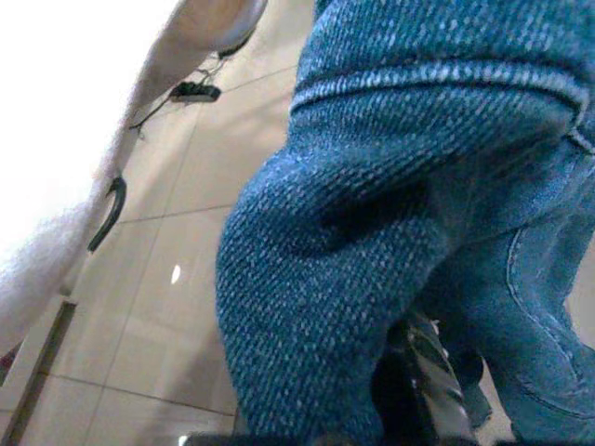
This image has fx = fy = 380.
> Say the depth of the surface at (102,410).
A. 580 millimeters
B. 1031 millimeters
B
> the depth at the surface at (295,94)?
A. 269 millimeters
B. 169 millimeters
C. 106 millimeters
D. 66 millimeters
D
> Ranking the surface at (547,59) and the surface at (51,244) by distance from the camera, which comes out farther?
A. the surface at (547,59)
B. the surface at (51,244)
B
